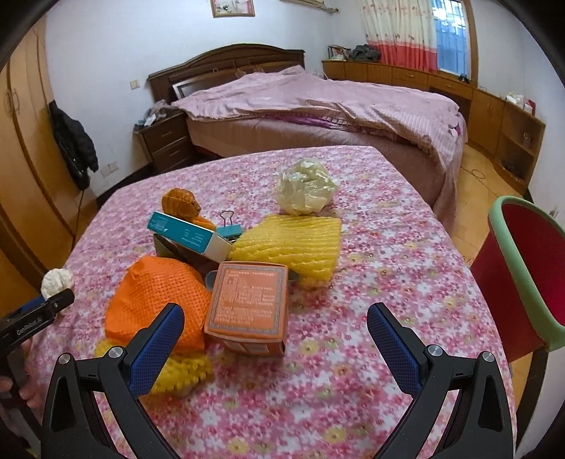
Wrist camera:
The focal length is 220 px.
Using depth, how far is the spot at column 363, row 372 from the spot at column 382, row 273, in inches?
Around 3.2 in.
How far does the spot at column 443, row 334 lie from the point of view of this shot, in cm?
Close to 11.7 cm.
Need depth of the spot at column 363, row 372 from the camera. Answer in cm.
11.5 cm or so.
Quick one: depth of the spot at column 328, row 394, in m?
It's 0.109 m away.
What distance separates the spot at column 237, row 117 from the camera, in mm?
Approximately 1106 mm.
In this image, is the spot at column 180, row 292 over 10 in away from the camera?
no
